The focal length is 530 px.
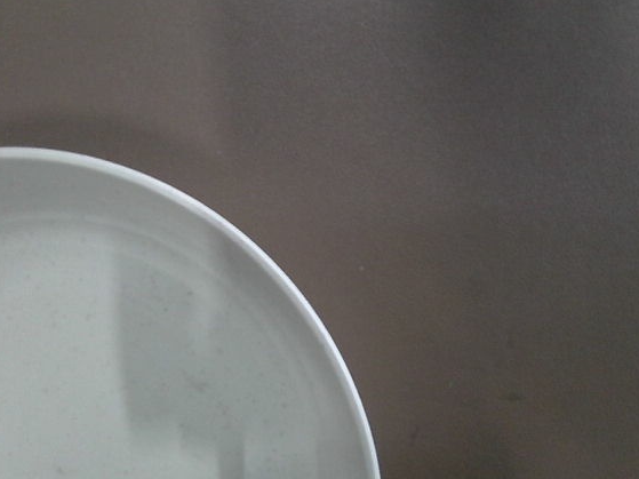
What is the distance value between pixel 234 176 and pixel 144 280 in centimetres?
4.3

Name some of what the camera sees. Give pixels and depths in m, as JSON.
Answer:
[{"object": "cream plate", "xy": [121, 367], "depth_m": 0.168}]

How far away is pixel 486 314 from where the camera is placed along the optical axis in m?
0.166

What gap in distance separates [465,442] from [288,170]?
0.104 metres

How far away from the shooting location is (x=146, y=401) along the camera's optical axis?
168mm

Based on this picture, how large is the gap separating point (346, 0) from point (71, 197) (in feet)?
0.337

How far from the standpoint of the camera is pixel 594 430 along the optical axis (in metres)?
0.166

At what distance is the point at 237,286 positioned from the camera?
16.0 cm

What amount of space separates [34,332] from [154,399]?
4.4cm

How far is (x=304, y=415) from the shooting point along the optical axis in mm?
161

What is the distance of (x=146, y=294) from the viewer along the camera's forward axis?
0.165 meters

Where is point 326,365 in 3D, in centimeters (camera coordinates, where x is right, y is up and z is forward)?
(0.2, -3.7, 15.5)

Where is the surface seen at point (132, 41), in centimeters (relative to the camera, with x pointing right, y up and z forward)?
(-6.0, 6.3, 16.8)

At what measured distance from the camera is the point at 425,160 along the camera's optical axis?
0.164 meters

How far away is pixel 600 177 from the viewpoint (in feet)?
0.528
